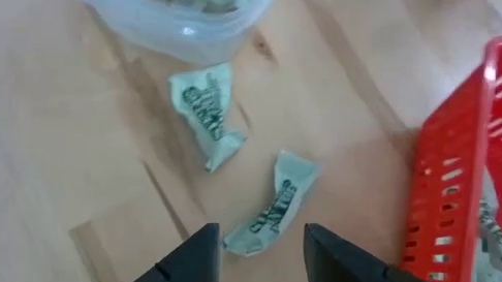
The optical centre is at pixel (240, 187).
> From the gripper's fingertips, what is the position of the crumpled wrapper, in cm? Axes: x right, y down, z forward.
0.6, -0.8, 4.7
